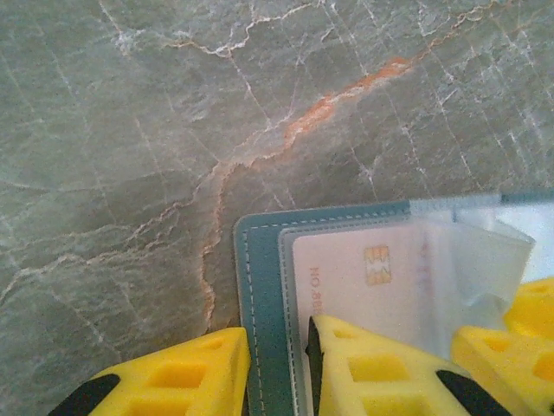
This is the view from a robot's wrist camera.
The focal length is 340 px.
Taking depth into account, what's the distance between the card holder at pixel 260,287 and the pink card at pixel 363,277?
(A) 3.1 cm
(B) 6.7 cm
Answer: (A)
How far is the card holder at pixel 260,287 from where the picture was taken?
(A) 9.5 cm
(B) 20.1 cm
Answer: (A)
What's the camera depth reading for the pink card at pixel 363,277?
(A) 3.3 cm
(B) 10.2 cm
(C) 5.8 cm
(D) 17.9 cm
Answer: (B)
